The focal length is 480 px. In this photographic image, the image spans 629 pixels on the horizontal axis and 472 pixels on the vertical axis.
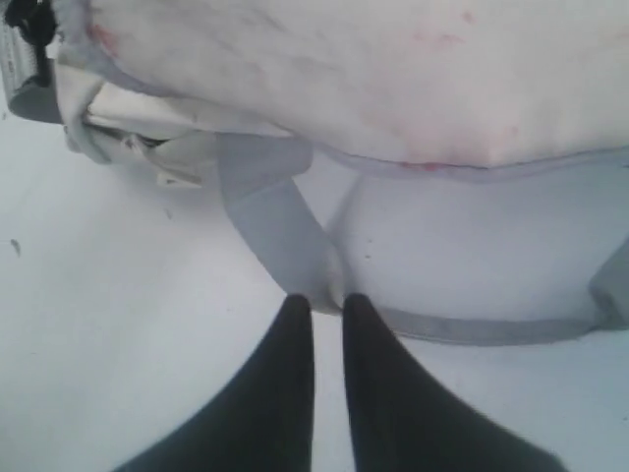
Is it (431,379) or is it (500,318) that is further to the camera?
(500,318)

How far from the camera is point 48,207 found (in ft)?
1.05

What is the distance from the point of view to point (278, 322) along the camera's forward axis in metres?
0.11

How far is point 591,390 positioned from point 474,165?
168 mm

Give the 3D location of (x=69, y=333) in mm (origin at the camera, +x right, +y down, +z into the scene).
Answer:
(-161, 78, 322)

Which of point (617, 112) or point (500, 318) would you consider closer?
point (617, 112)

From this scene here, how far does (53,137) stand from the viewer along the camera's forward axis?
0.32 m

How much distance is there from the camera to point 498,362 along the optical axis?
0.896 ft

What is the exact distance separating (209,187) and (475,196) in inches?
6.17

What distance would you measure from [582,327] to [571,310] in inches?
0.43

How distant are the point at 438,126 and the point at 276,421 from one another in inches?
5.44

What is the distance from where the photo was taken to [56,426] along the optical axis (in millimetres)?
326

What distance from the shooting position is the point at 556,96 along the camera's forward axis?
178 mm

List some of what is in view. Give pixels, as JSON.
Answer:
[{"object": "grey strap", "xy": [270, 221]}]

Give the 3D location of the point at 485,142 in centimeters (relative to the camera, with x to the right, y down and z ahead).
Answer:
(6.4, -2.7, 18.1)

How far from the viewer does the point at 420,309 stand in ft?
0.92

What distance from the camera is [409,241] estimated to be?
0.28 m

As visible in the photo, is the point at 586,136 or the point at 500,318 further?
the point at 500,318
